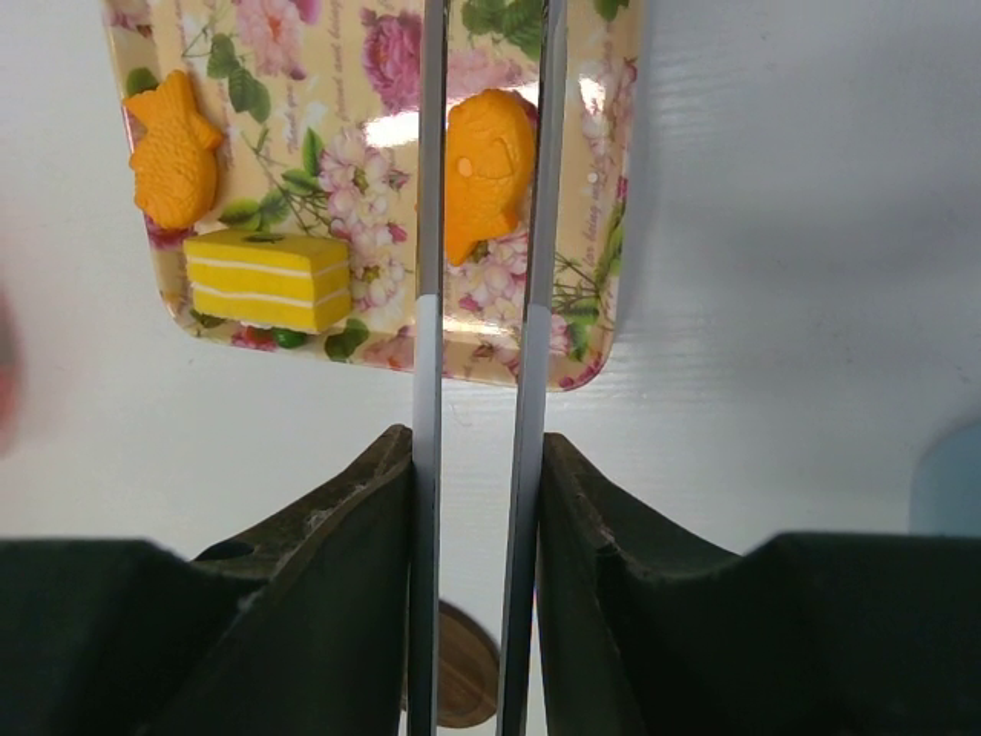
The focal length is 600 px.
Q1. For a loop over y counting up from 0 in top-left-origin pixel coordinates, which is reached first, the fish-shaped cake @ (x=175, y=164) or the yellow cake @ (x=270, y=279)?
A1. the fish-shaped cake

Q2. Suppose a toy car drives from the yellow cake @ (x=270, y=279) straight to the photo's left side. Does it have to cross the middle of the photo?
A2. no

